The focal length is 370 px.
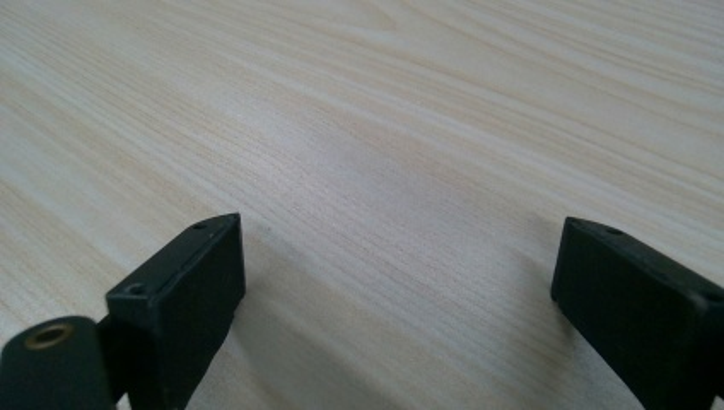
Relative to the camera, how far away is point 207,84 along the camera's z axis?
0.455 ft

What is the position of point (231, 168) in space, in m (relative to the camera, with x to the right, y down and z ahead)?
(-0.042, -0.012, 0.121)

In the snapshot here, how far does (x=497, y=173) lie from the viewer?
12.0 cm

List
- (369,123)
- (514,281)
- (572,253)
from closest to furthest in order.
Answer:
(572,253), (514,281), (369,123)

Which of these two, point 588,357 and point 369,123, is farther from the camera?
point 369,123

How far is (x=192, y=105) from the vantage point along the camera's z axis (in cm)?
13.4

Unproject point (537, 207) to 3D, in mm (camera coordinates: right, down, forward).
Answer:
(54, 1, 114)

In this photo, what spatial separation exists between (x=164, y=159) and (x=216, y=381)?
73 millimetres

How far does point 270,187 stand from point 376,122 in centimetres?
4.3

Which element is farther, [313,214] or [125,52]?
[125,52]

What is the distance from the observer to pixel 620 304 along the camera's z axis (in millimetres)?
67

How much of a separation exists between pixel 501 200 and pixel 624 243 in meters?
0.046

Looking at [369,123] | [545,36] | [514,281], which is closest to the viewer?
[514,281]

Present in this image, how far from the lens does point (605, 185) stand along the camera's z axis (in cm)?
11.7

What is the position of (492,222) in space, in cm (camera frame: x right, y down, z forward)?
(3.9, 0.5, 11.2)

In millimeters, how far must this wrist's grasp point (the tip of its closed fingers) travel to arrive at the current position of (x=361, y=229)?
9

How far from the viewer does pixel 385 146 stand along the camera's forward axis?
125 millimetres

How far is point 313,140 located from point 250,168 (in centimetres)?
2.3

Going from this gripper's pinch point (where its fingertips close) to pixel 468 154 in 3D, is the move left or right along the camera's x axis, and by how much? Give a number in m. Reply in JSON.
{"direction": "right", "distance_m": 0.027}

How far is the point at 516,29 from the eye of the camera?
153 millimetres

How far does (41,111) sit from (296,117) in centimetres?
9.2

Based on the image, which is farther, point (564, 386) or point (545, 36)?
point (545, 36)

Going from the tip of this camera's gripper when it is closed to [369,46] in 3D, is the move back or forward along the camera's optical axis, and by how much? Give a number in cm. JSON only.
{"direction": "forward", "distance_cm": 3.6}

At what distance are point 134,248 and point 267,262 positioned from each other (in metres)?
0.040

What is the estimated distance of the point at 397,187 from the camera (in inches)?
4.63

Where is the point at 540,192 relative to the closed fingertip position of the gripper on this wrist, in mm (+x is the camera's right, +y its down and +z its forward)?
(47, -11, 4)

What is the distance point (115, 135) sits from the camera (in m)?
0.128
